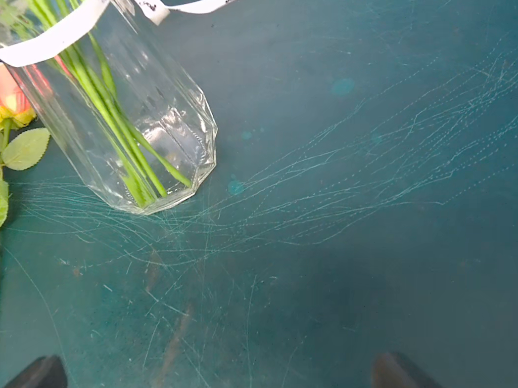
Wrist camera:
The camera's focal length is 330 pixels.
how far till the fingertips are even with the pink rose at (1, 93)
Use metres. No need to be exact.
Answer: Approximately 0.29 metres.
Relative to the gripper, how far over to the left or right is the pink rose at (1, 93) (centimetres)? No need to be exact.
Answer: Left by 23 centimetres.
